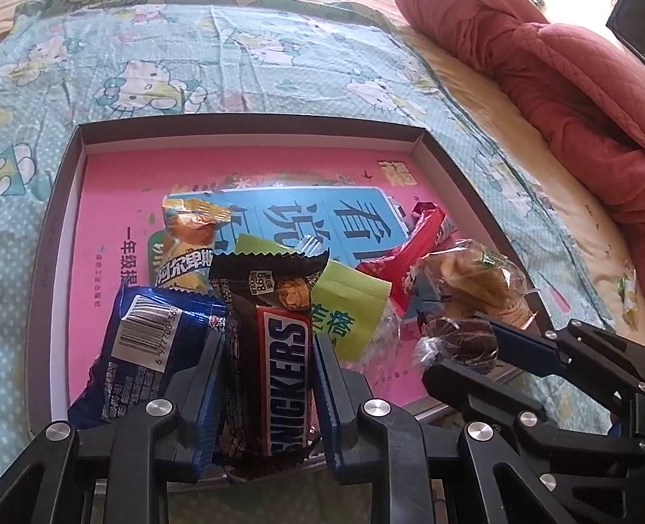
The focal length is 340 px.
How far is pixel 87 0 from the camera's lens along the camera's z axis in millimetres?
331

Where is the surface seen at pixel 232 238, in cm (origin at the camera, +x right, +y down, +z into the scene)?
(-5.3, -1.4, 19.9)

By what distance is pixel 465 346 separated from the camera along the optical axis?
13.3 cm

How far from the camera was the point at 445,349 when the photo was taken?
133 mm

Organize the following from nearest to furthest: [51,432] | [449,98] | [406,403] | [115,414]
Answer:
[51,432] < [115,414] < [406,403] < [449,98]

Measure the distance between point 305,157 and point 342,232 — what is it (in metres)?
0.076

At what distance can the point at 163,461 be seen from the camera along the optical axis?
0.200 feet

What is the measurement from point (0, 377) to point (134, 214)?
12.7 cm

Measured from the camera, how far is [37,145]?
0.189m

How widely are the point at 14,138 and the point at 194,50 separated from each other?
0.749 feet

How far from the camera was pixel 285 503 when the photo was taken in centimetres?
12.9

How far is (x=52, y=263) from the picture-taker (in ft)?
0.442

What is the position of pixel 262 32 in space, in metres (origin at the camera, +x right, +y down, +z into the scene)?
(-0.071, -0.317, 0.390)

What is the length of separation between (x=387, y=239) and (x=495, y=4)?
70.8 centimetres

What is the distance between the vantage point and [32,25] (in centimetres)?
27.0

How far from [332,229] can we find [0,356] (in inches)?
8.62

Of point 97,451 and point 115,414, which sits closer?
point 97,451

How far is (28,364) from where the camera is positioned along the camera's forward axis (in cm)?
9.5

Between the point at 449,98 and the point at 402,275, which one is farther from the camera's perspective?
the point at 449,98

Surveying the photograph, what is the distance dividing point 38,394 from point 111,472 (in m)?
0.086

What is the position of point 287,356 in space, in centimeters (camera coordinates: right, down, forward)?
(-1.1, 3.0, 10.4)

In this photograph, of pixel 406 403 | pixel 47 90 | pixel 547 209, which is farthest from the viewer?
pixel 547 209

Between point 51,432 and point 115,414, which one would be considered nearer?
point 51,432
